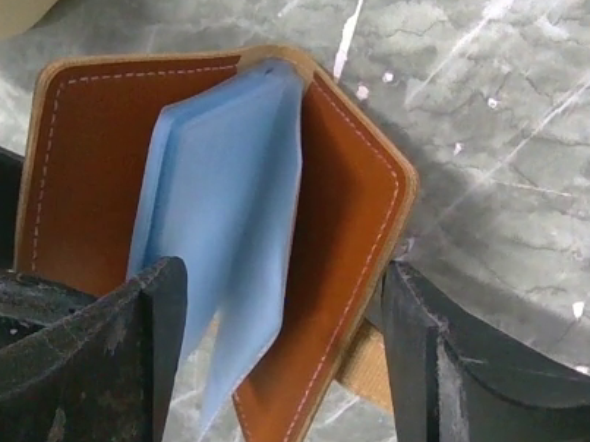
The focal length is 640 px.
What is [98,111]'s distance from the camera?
146 mm

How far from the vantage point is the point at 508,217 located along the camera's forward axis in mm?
167

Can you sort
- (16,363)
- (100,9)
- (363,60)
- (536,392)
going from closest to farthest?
(536,392) → (16,363) → (363,60) → (100,9)

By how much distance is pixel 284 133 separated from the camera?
6.28 inches

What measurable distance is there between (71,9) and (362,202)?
0.135 meters

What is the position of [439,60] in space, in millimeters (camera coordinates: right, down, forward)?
(38, -42, 164)

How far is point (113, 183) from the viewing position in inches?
6.08

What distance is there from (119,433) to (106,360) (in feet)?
0.045

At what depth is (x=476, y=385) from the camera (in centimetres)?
7.1

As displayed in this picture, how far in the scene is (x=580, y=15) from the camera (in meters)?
0.145

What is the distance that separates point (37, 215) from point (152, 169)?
34mm

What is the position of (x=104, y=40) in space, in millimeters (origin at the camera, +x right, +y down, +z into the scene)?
(-65, -62, 217)

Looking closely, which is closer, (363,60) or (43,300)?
(43,300)

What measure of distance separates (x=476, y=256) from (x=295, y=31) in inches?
3.23

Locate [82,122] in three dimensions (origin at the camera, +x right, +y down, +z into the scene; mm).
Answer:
(-48, -23, 145)

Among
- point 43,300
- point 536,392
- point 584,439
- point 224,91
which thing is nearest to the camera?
point 584,439

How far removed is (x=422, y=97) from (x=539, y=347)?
0.076 meters

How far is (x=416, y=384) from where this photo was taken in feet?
0.327

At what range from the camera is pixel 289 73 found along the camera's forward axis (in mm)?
163

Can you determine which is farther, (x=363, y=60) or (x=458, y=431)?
(x=363, y=60)

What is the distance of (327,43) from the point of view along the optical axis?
0.177 m

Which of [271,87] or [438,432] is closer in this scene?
[438,432]

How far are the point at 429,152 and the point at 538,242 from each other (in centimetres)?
3.7
